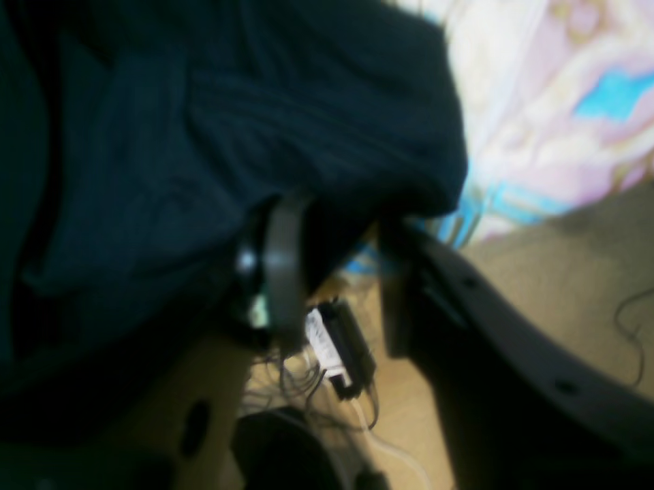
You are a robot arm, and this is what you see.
Which sits closer to the camera, the point at (520, 361) or the point at (577, 145), in this frame?
Answer: point at (520, 361)
I'd like the distance from the camera to the point at (405, 76). Give it in centimetres. Just the number.
Answer: 10.8
Where along the depth axis is the point at (624, 131), counting from the camera, in centimetres? Just the number.
Answer: 10.9
How far from the camera would you say the point at (481, 216) is, in centimetres? Just the number.
Answer: 12.0
What is the Euclidean distance between the point at (405, 76) and the point at (481, 216), in centimetres? Just the number.
Answer: 5.0
